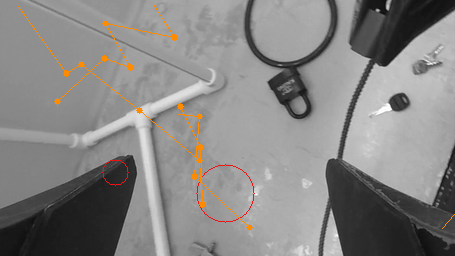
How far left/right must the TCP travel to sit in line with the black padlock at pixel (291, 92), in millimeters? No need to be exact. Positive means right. 86
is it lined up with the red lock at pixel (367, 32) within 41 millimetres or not No
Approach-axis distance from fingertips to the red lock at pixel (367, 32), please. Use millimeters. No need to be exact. 107
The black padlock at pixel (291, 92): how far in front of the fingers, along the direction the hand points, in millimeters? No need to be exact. 309
